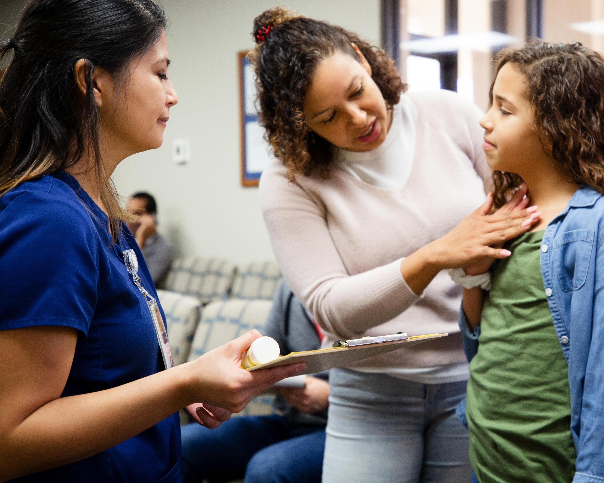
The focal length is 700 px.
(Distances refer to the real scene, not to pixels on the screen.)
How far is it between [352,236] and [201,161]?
3747 mm

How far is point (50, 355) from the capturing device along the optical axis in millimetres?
848

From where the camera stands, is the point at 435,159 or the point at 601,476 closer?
the point at 601,476

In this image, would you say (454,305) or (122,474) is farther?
(454,305)

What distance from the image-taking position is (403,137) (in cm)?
148

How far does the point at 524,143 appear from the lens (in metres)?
1.21

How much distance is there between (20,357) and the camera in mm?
835

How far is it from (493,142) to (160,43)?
60cm

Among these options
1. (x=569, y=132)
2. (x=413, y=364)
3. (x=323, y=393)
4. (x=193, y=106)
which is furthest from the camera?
(x=193, y=106)

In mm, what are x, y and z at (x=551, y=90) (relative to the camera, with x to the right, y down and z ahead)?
(424, -256, 1165)

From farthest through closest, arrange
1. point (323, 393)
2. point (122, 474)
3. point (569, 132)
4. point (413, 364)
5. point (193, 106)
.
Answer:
1. point (193, 106)
2. point (323, 393)
3. point (413, 364)
4. point (569, 132)
5. point (122, 474)

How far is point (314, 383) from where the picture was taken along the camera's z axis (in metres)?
2.15

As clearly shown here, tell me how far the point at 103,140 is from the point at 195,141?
410cm

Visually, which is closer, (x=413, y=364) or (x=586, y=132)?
(x=586, y=132)

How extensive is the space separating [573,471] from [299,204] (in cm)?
69

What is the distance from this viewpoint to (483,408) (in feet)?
4.01

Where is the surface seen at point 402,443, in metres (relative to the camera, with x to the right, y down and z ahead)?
(0.20, 0.39, 1.38)

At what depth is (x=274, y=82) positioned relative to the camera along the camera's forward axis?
140 cm

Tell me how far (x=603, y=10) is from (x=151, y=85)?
10.9ft

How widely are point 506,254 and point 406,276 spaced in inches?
7.1

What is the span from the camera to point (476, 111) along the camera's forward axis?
1.51 metres

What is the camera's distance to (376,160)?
1462 millimetres

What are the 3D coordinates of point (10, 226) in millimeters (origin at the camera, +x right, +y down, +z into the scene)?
(-342, -18, 847)
